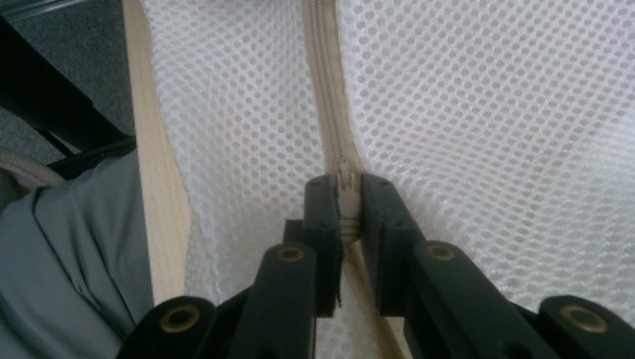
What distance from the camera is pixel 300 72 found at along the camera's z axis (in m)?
0.11

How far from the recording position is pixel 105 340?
0.18 meters

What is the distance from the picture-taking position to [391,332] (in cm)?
9.0

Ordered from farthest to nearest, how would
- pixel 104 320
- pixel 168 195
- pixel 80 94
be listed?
pixel 80 94
pixel 104 320
pixel 168 195

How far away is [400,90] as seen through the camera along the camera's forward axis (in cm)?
10.6

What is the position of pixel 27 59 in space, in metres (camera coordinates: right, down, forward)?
(-0.229, -0.095, 0.256)

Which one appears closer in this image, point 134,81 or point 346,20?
point 346,20

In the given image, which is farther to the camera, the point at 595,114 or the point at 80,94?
the point at 80,94

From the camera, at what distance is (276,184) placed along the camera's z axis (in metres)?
0.10

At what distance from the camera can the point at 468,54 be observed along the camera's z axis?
4.33 inches

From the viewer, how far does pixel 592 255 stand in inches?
4.17

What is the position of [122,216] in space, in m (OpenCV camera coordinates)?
(-0.120, 0.023, 0.200)

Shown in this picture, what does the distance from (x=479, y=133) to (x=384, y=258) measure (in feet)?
0.20

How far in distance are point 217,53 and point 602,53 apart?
132 mm

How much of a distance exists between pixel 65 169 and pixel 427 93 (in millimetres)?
359

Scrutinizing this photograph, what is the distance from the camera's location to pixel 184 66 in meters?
0.11

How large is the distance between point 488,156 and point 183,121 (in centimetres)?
9.7

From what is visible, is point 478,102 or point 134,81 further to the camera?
point 134,81

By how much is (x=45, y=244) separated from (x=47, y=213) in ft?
0.07

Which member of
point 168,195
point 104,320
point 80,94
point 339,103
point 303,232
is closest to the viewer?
point 303,232

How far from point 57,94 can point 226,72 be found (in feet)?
0.92

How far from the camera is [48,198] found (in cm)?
22.7

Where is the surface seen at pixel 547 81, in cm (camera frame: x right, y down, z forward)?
(7.7, -3.3, 10.8)
